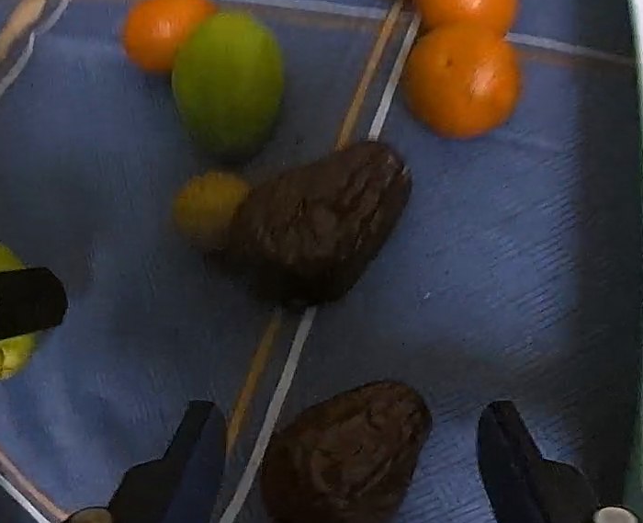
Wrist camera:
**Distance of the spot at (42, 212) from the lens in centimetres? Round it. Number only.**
20

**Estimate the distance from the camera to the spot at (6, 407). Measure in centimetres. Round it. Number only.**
17

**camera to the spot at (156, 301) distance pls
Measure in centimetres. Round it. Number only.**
17

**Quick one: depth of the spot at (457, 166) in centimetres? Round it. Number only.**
16

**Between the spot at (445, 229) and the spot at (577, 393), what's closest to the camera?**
spot at (577, 393)

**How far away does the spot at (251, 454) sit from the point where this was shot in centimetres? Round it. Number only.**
15

